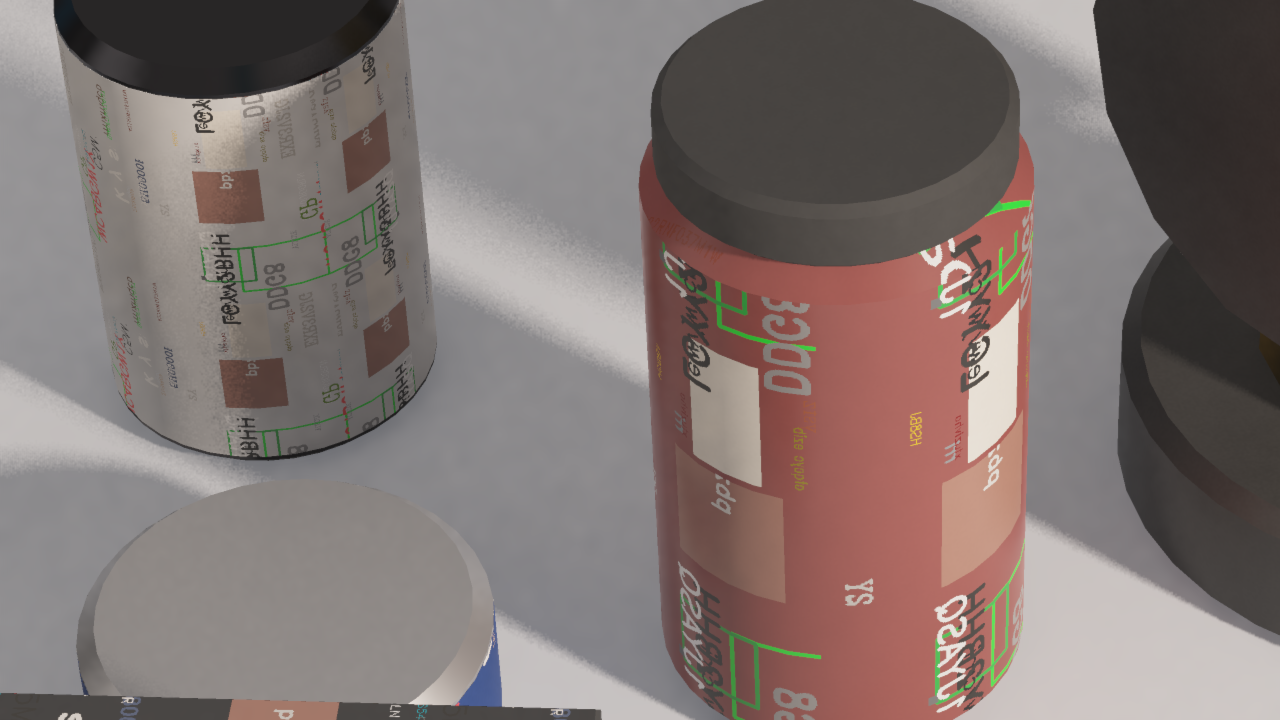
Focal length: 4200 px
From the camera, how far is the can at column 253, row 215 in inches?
Roughly 34.8 inches.
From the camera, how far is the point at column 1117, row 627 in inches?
Roughly 34.9 inches.
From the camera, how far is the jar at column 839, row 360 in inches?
Roughly 30.9 inches.
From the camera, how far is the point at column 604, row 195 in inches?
Roughly 39.4 inches.
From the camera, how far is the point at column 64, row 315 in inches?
Roughly 38.4 inches.
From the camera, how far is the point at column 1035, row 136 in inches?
Roughly 39.8 inches.
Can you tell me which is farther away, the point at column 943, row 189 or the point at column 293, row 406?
The point at column 293, row 406.
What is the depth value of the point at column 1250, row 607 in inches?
Roughly 34.5 inches.
